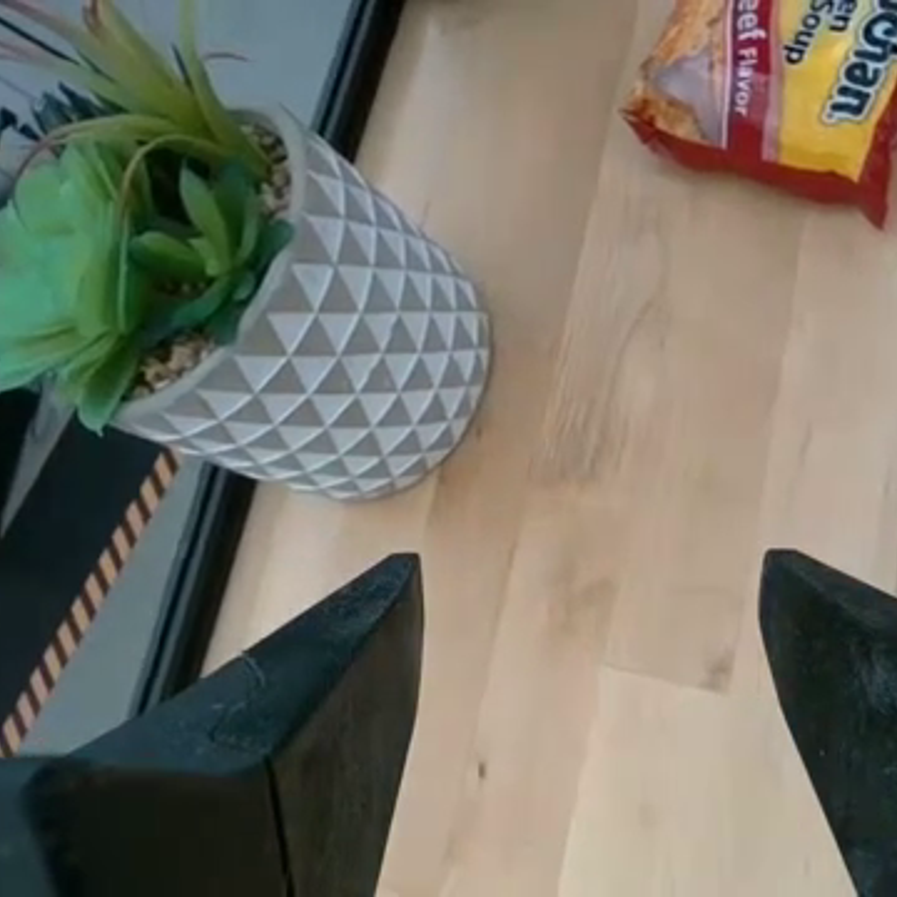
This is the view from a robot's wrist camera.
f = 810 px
Which side of the frame must the red-and-yellow Maruchan packet at (781, 88) be shifted toward so it is in line with the gripper?
left
Moving 30 cm along the pointing direction, do the gripper's fingertips overshoot the red-and-yellow Maruchan packet at (781, 88)?
yep
up or down in the image to move the gripper toward the red-and-yellow Maruchan packet at (781, 88)?
up
